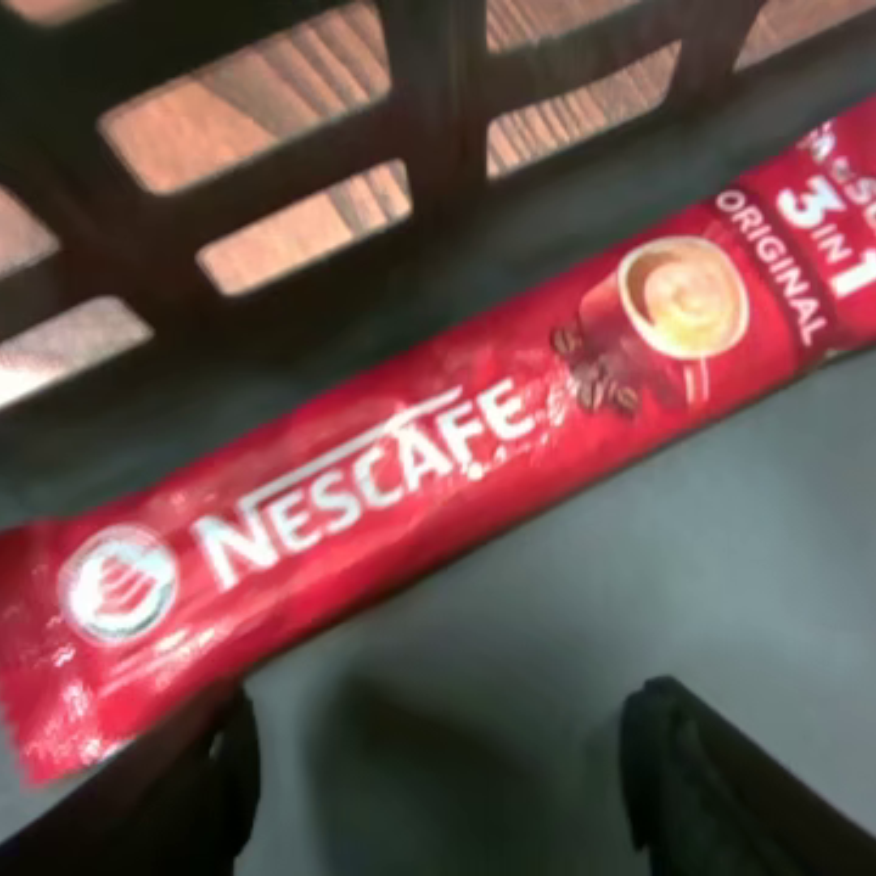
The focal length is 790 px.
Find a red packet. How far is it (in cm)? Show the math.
Position in the image: (147, 594)
Edges: (447, 334), (535, 510)
Apparent span = sqrt((535 - 447)^2 + (510 - 334)^2) = 197 px
Physical span: about 2.7 cm
Depth = focal length * physical span / apparent span = 790 * 2.7 / 197 = 10.8 cm
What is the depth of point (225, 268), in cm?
9.2
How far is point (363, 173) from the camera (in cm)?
8.9
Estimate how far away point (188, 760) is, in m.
0.072
